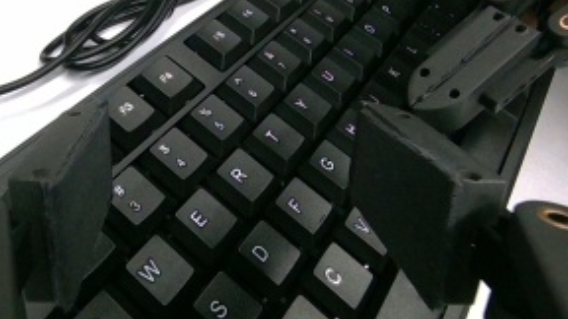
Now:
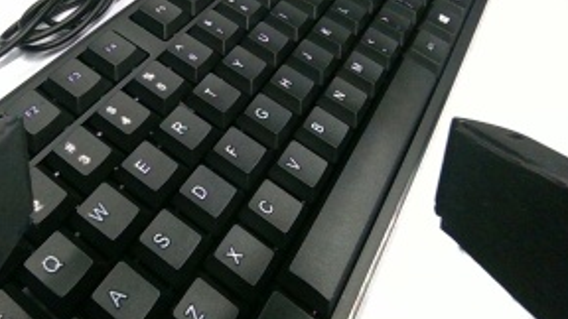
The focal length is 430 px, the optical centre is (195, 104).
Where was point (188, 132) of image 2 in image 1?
[248, 181]
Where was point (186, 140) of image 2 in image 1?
[245, 190]
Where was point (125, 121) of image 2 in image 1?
[179, 163]
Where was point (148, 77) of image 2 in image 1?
[205, 114]
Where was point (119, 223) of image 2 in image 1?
[172, 285]
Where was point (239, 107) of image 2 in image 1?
[303, 154]
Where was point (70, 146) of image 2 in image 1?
[118, 189]
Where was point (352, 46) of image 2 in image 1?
hidden
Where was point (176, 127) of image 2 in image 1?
[235, 174]
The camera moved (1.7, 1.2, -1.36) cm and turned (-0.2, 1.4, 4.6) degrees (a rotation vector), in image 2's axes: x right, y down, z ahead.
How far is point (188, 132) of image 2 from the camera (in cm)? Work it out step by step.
Match in image 1: (248, 181)
Lens distortion: small
Without the rotation = (248, 181) rotated by (0.2, -1.4, -4.6) degrees = (243, 175)
Shift in x = 243 - 188 = 55 px
Pixels from centre = 243 - 195 = 48 px
Depth = (focal length * move right - pixels from centre * move ahead) / shift = (430 * 1.7 - 48 * (-1.36)) / 55 = (731 - (-65.28)) / 55 = 796.28 / 55 = 14.5 cm
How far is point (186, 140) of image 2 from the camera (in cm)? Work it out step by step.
Match in image 1: (245, 190)
Lens distortion: small
Without the rotation = (245, 190) rotated by (0.2, -1.4, -4.6) degrees = (241, 184)
Shift in x = 241 - 186 = 55 px
Pixels from centre = 241 - 195 = 46 px
Depth = (focal length * move right - pixels from centre * move ahead) / shift = (430 * 1.7 - 46 * (-1.36)) / 55 = (731 - (-62.56)) / 55 = 793.56 / 55 = 14.4 cm
